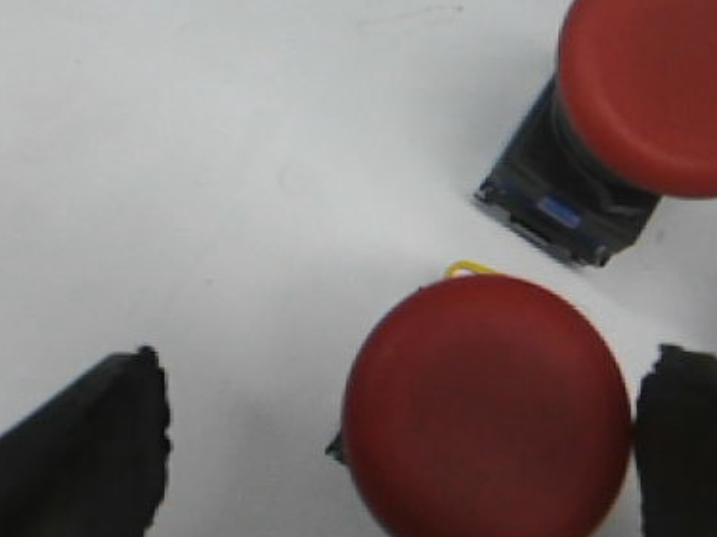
Input: Is the separation between pixel x=153, y=180 and the camera under 500 millimeters? (yes/no)
Output: Yes
Input: From the camera, how far is pixel x=486, y=163, in mm?
Output: 204
Input: From the viewpoint of this shot, is pixel x=605, y=385 under 64 millimeters away? (yes/no)
Output: No
